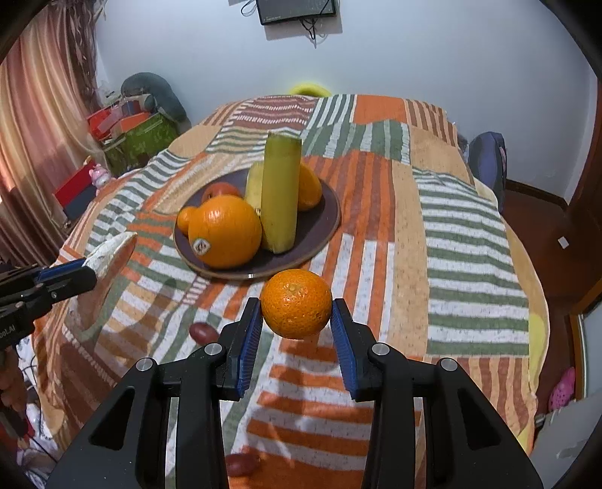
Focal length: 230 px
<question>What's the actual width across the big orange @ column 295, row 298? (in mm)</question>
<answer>35mm.</answer>
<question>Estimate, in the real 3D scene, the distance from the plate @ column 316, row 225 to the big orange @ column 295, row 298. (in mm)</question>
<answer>149mm.</answer>
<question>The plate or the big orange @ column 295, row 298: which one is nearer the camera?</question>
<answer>The big orange.</answer>
